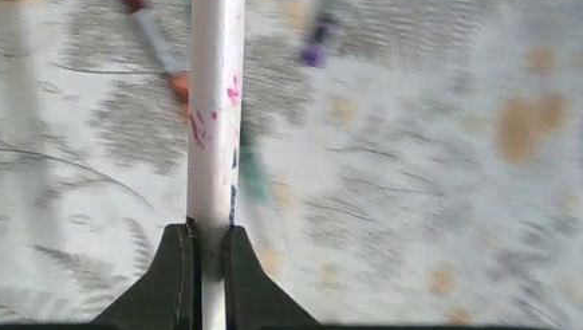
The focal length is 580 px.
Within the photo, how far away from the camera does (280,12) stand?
300 millimetres

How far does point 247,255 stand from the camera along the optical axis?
117mm

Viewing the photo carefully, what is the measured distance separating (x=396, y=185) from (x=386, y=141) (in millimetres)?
27

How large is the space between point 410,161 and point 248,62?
12.5cm

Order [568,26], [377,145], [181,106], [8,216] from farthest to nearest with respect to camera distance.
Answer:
[568,26] > [377,145] > [181,106] > [8,216]

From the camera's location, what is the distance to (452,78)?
1.230 ft

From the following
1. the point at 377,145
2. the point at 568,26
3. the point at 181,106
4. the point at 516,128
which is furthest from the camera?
the point at 568,26

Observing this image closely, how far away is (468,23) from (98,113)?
247 millimetres

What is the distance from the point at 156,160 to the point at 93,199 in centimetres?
3.4

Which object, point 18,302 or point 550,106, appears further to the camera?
point 550,106

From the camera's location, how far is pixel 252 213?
29.6 cm

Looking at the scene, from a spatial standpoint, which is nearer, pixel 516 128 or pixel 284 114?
pixel 284 114

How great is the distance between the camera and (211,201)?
0.411ft

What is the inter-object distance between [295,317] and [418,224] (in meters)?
0.288

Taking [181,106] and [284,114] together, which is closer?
[181,106]

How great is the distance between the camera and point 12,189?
22.9 cm

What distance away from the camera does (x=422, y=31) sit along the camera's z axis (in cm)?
35.9

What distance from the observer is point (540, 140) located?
42.8cm

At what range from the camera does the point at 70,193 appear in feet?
0.795

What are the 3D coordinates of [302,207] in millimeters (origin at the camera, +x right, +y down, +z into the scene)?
(5, 23, 313)

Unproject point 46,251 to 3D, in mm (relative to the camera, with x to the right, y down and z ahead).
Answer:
(-106, 37, 237)

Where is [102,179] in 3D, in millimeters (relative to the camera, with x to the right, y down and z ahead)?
(-85, 6, 250)
